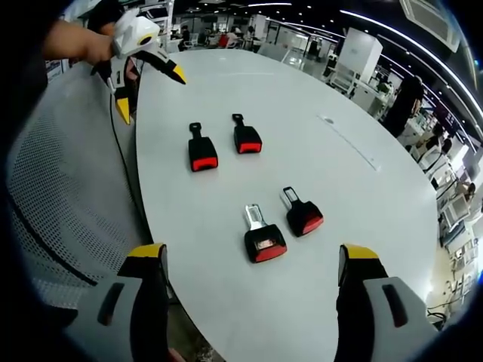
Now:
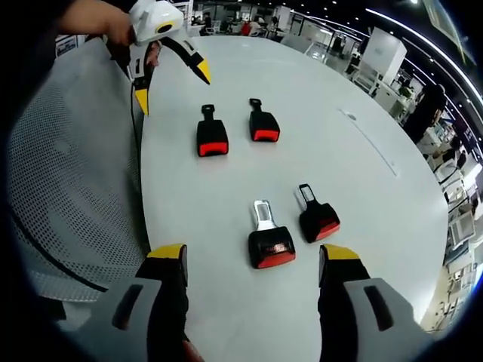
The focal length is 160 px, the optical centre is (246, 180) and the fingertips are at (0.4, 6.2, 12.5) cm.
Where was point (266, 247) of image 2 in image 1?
[261, 243]
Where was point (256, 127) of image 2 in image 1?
[240, 141]
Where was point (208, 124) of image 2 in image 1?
[197, 142]
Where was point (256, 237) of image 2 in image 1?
[251, 236]
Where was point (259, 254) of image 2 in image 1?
[256, 250]
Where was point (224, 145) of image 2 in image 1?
[214, 160]
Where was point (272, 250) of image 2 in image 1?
[266, 246]
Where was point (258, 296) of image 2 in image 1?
[256, 288]
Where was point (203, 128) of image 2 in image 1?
[193, 146]
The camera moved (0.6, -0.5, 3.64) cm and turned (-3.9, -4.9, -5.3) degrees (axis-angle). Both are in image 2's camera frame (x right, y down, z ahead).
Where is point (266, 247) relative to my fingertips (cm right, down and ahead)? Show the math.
Match in image 1: (261, 243)
Lens distortion: small
Corrected for the turn = (261, 243) rotated by (3.9, 4.9, 5.3) degrees = (269, 233)
Shift in y = 233 − 247 = -14 px
Pixels from centre = 233 − 180 = 53 px
Depth = (focal length × move down − pixels from centre × move ahead) / shift = (160 × (-0.5) − 53 × 3.64) / (-14) = (-80 − 192.92) / (-14) = -272.92 / (-14) = 19.5 cm
Right of the camera ≈ 2.7 cm
Down from the camera ≈ 8.7 cm
From the fingertips = (right, down, depth) − fingertips = (2.7, 8.7, 19.5) − (0.4, 6.2, 12.5) = (2.3, 2.5, 7.0) cm
Between the fingers? no
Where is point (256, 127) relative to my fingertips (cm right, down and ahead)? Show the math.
Match in image 1: (240, 141)
Lens distortion: small
Corrected for the turn = (240, 141) rotated by (3.9, 4.9, 5.3) degrees = (258, 129)
Shift in x = 258 − 256 = 2 px, too small to triangulate
Depth ≈ 30.7 cm
Right of the camera ≈ 2.0 cm
Down from the camera ≈ -10.5 cm
From the fingertips = (right, down, depth) − fingertips = (2.0, -10.5, 30.7) − (0.4, 6.2, 12.5) = (1.6, -16.7, 18.2) cm
Between the fingers? no
